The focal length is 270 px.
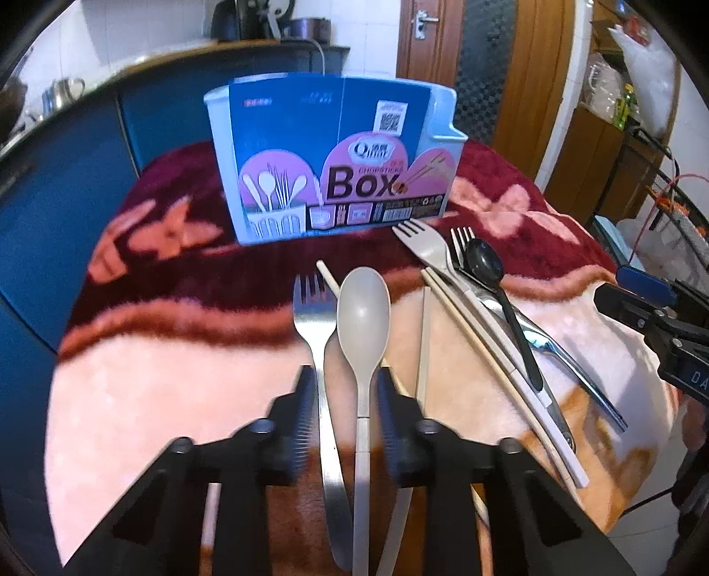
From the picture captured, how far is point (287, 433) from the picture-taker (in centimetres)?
7.8

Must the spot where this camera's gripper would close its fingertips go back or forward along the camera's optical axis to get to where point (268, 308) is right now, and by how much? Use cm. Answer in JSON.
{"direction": "forward", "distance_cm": 2.5}

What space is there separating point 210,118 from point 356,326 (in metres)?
0.153

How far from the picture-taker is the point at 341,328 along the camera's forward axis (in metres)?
0.137

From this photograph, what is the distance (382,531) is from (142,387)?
148 mm

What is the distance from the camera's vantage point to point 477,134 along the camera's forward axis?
1.135 metres

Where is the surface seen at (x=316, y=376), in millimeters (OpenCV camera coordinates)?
(-15, 34, 123)

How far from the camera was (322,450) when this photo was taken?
0.111 meters

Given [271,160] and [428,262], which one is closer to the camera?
[271,160]

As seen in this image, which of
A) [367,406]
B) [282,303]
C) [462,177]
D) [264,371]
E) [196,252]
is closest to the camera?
[367,406]

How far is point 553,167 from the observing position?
992 mm

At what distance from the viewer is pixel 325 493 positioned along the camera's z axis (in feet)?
0.322

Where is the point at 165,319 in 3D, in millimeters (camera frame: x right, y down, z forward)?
(-118, 11, 147)

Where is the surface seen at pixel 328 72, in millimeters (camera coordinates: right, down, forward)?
(-96, -1093, 951)

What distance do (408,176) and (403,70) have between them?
135.5 centimetres

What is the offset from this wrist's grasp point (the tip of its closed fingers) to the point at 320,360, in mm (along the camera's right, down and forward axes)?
(-14, -6, 8)

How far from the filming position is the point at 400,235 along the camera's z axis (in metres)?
0.194

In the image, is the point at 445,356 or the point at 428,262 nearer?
the point at 445,356

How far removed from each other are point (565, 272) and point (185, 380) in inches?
11.93

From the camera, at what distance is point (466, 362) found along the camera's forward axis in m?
0.140

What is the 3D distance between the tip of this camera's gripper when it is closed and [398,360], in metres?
0.029

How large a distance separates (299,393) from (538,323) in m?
0.162

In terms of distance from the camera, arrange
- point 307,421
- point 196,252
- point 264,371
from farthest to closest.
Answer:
point 196,252 → point 264,371 → point 307,421

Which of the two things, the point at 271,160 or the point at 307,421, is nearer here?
the point at 307,421

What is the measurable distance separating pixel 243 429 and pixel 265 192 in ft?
0.480

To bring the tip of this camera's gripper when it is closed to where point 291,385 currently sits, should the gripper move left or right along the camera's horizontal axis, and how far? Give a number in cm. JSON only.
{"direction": "left", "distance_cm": 2.8}

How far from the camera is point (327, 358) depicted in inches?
5.54
